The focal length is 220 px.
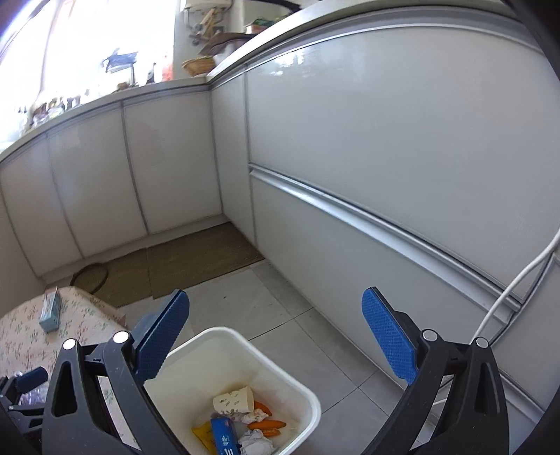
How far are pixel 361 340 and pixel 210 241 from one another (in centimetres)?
80.2

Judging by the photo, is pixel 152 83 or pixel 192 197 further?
pixel 192 197

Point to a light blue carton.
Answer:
[51,310]

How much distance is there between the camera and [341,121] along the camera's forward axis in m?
0.300

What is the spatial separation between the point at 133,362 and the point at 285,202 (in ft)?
1.624

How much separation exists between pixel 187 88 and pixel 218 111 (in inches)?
7.82

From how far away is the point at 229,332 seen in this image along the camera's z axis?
30.3cm

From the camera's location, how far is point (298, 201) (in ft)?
1.562

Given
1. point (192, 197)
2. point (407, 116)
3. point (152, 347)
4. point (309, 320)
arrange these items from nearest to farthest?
point (152, 347) < point (407, 116) < point (309, 320) < point (192, 197)

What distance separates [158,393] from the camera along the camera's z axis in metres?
0.242

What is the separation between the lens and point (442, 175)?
0.192 meters

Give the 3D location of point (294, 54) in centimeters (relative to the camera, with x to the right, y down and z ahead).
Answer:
(3.8, -35.3, 32.1)

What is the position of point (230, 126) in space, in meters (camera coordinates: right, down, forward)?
(-0.161, -0.376, 0.689)

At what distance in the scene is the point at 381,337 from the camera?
0.079 meters

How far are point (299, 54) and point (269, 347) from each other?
0.705 m

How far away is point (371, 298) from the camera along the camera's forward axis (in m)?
0.093

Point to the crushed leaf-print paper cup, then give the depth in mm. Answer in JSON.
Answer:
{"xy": [233, 401], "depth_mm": 337}

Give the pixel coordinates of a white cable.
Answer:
[515,280]

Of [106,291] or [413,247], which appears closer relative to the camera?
[413,247]

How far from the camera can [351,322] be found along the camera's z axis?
16.79 inches
